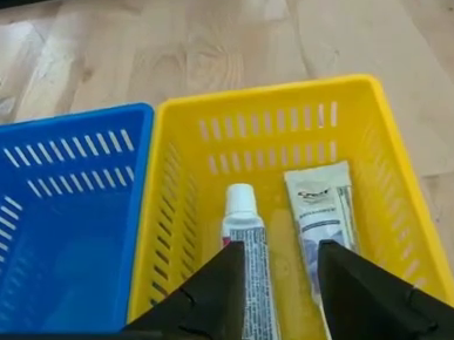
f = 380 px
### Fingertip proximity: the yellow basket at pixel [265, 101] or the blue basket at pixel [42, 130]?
the yellow basket

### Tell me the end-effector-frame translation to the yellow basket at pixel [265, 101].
right by 0.001 m, then up by 0.030 m, then forward by 0.100 m

